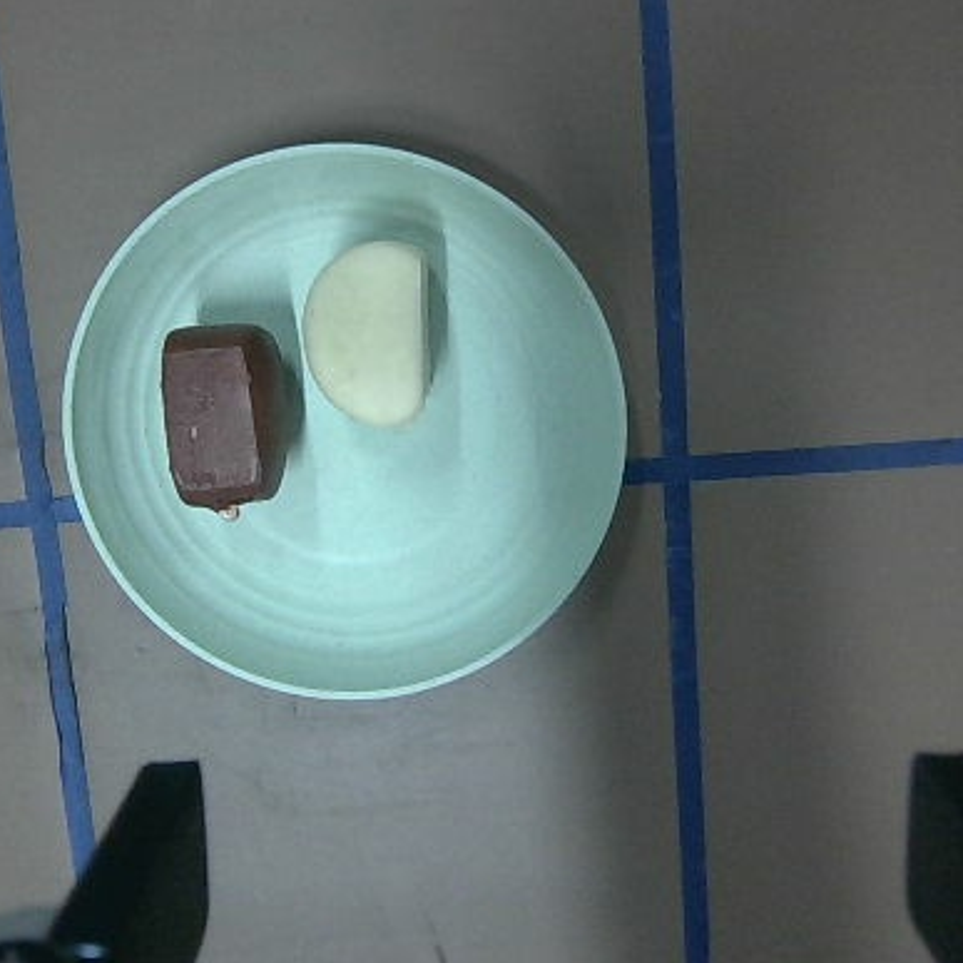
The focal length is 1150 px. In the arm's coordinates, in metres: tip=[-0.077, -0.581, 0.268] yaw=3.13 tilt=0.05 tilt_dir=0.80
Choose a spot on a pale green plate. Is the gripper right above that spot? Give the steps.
Pale green plate: at (411, 553)
Where the gripper would land: (517, 424)
Offset right in the picture: about -0.040 m
Offset up in the picture: about -0.049 m
Picture right, in the arm's axes = (cos(yaw), sin(yaw)) = (cos(3.13), sin(3.13)) = (-1.000, 0.012)
Picture up, in the arm's axes = (-sin(yaw), cos(yaw)) = (-0.012, -1.000)
Move = offset right * picture right + offset up * picture up = -0.040 * (-1.000, 0.012) + (-0.049) * (-0.012, -1.000) = (0.041, 0.049) m
New position = tip + move = (-0.077, -0.581) + (0.041, 0.049) = (-0.036, -0.532) m
Distance to move = sqrt(0.041^2 + 0.049^2) = 0.064 m
Lined up (within 0.02 m)? 0.064 >= 0.02, so no
